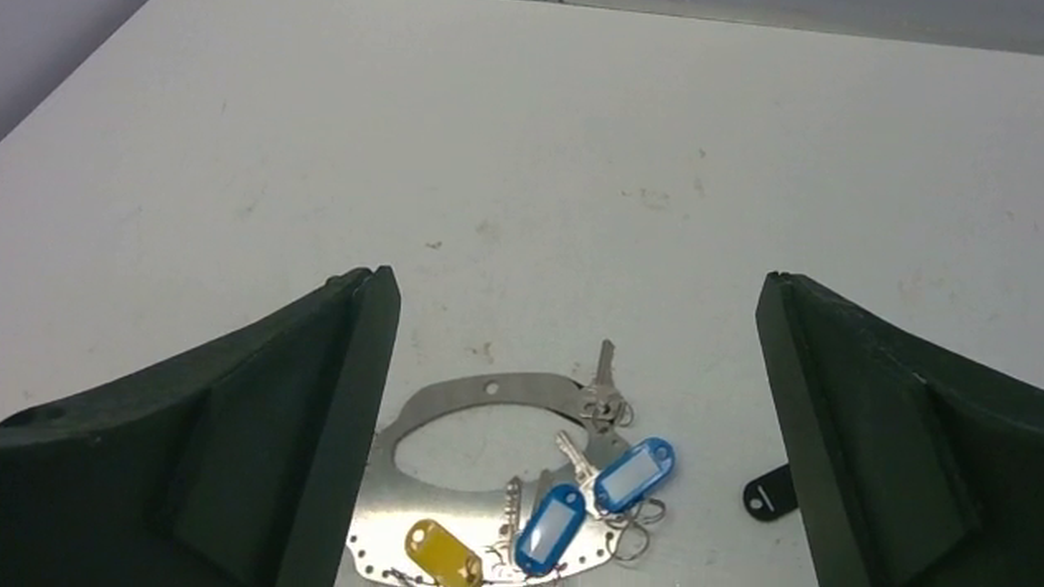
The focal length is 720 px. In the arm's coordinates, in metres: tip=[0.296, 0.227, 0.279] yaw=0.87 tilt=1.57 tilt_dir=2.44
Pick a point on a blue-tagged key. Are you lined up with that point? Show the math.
Blue-tagged key: pixel (640, 469)
Spot straight below the gripper: (653, 579)
Offset right in the image ≈ -0.003 m
Offset up in the image ≈ 0.052 m
Image right, in the arm's axes = (cos(yaw), sin(yaw)) = (cos(0.87), sin(0.87)) = (0.645, 0.764)
Image up, in the arm's axes = (-sin(yaw), cos(yaw)) = (-0.764, 0.645)
Move = offset right * image right + offset up * image up = -0.003 * (0.645, 0.764) + 0.052 * (-0.764, 0.645) = (-0.042, 0.031) m
Target = tip + move = (0.296, 0.227) + (-0.042, 0.031) = (0.254, 0.258) m
Distance to move = sqrt((-0.042)^2 + 0.031^2) = 0.052 m
Lined up (within 0.02 m)? 0.052 >= 0.02, so no
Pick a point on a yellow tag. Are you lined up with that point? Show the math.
Yellow tag: pixel (437, 551)
Spot straight below the gripper: (653, 579)
Offset right in the image ≈ -0.114 m
Offset up in the image ≈ 0.017 m
Image right, in the arm's axes = (cos(yaw), sin(yaw)) = (cos(0.87), sin(0.87)) = (0.645, 0.764)
Image up, in the arm's axes = (-sin(yaw), cos(yaw)) = (-0.764, 0.645)
Move = offset right * image right + offset up * image up = -0.114 * (0.645, 0.764) + 0.017 * (-0.764, 0.645) = (-0.087, -0.076) m
Target = tip + move = (0.296, 0.227) + (-0.087, -0.076) = (0.209, 0.151) m
Distance to move = sqrt((-0.087)^2 + (-0.076)^2) = 0.116 m
Lined up (within 0.02 m)? 0.116 >= 0.02, so no
